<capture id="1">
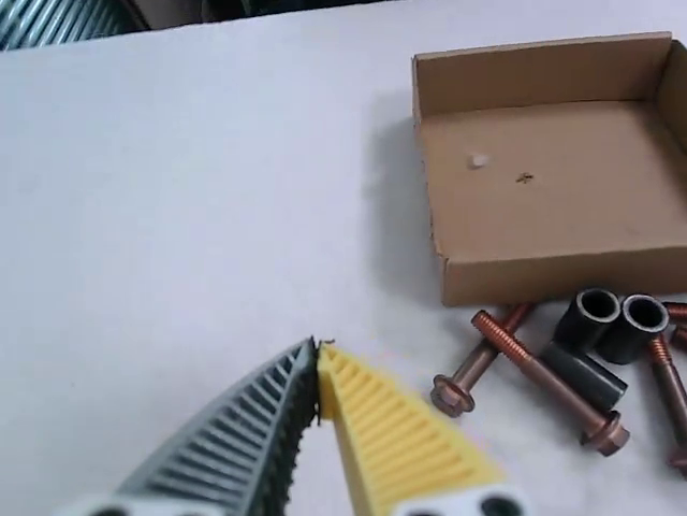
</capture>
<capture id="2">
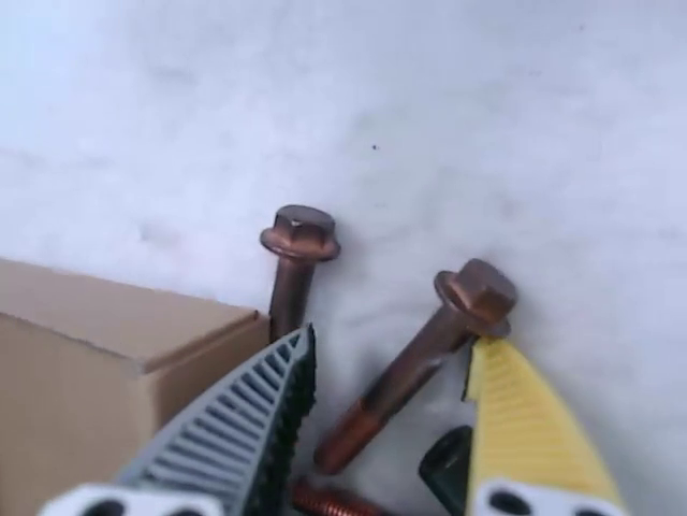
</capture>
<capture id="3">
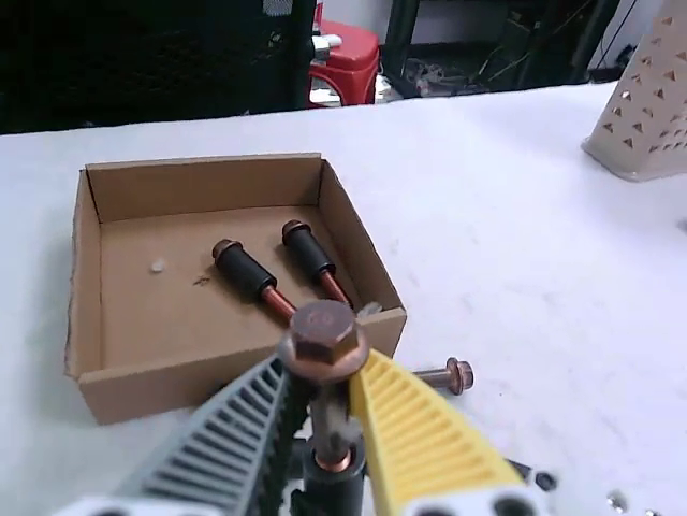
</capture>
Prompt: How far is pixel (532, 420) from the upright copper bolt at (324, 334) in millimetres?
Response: About 217 millimeters.

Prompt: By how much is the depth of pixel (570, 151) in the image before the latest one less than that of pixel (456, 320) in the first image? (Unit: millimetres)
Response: 128 millimeters.

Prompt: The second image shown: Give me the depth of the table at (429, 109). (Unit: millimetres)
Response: About 117 millimeters.

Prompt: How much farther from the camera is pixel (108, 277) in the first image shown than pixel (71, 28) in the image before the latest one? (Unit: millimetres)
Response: 131 millimeters.

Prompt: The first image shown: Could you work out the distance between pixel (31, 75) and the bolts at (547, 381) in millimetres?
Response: About 453 millimeters.

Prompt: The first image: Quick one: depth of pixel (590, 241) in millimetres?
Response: About 250 millimeters.

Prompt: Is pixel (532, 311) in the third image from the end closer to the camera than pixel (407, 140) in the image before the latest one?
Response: No.

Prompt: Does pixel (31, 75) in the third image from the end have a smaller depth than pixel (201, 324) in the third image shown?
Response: No.

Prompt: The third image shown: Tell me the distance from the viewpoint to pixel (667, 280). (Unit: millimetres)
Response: About 372 millimeters.

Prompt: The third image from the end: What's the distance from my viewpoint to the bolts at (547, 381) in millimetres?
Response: About 205 millimeters.

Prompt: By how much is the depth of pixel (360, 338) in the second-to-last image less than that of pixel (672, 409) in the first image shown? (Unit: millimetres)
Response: 66 millimeters.

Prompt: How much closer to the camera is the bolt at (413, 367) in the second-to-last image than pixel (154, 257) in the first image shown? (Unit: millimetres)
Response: 159 millimeters.

